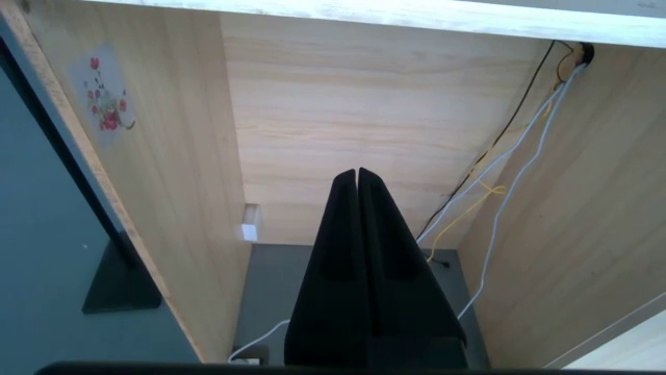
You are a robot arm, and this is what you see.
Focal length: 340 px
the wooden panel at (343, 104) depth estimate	791 millimetres
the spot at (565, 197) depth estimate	718 millimetres
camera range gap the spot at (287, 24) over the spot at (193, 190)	93 millimetres
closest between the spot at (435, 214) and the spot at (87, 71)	the spot at (87, 71)
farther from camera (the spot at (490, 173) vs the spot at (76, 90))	the spot at (490, 173)
